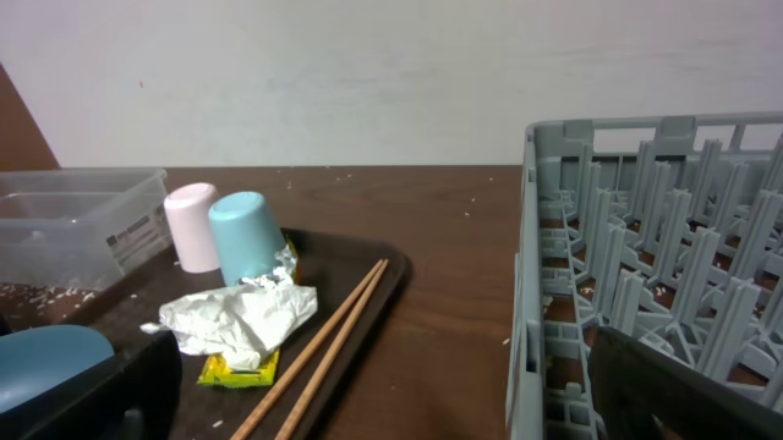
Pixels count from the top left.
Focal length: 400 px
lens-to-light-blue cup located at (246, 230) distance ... 37.7 centimetres
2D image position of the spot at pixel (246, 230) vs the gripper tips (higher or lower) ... higher
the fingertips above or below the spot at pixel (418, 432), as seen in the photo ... above
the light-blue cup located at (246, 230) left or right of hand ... left
